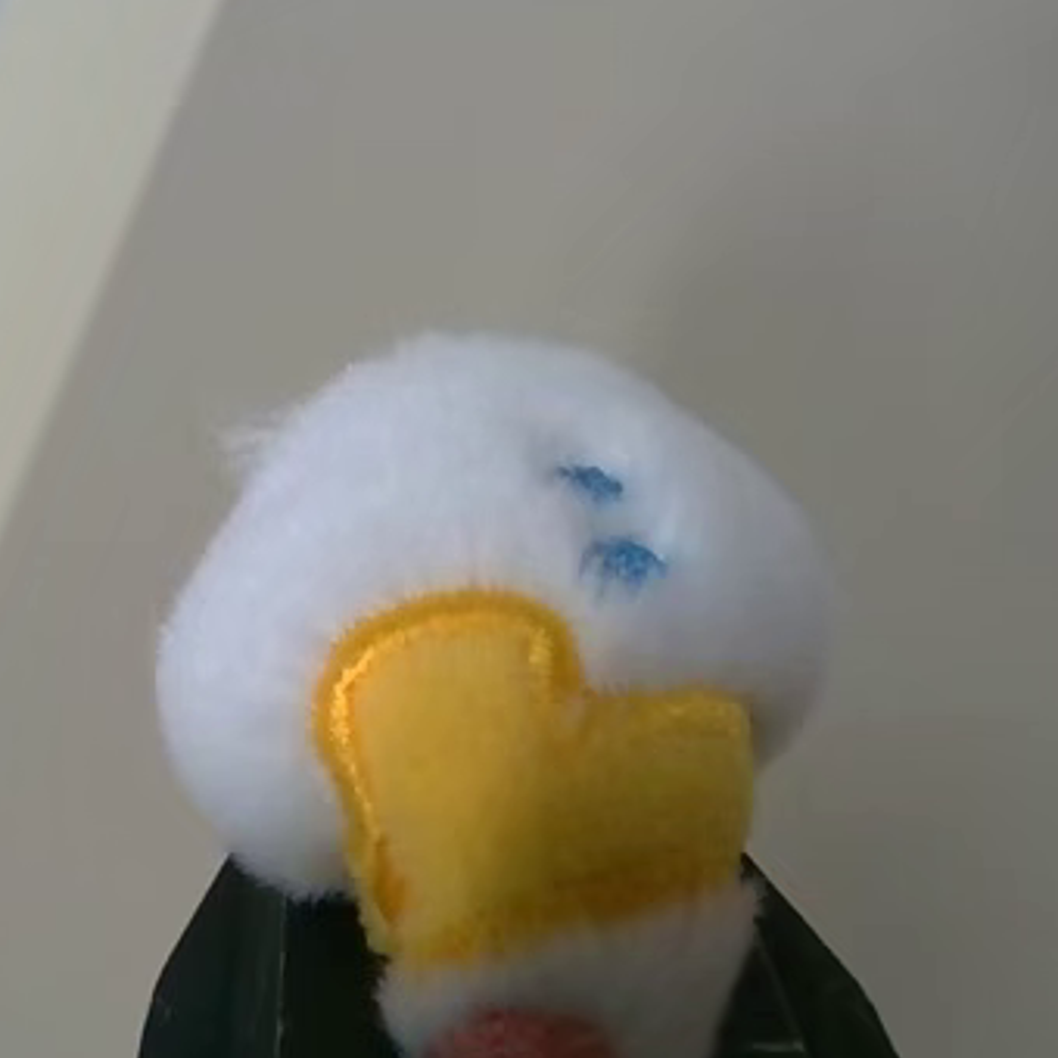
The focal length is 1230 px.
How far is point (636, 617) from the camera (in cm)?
6.3
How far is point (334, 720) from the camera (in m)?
0.062
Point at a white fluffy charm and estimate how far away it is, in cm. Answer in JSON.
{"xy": [496, 636], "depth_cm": 6.1}
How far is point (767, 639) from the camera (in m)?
0.067
